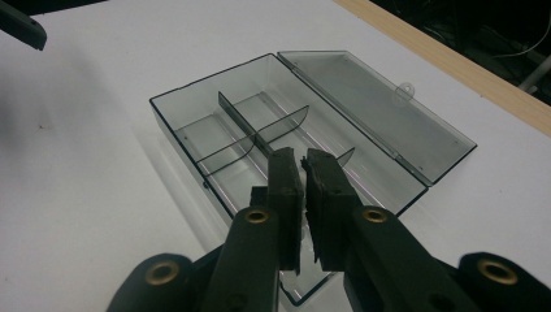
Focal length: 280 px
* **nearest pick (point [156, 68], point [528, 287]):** point [528, 287]
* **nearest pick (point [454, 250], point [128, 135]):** point [454, 250]
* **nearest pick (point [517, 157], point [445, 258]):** point [445, 258]
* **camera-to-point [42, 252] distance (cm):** 18.9
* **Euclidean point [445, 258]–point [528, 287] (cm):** 18.7
